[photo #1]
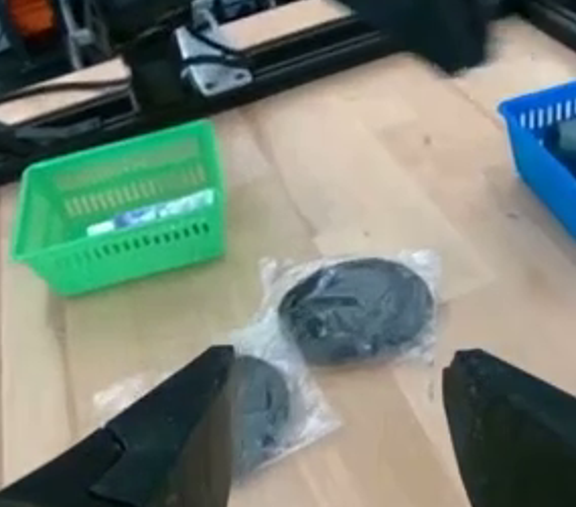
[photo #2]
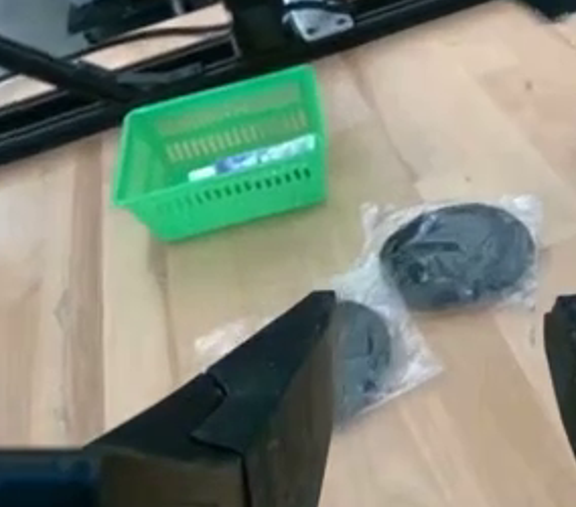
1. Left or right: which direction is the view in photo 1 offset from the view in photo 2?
Right.
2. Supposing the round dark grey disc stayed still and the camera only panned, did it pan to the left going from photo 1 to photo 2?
Yes.
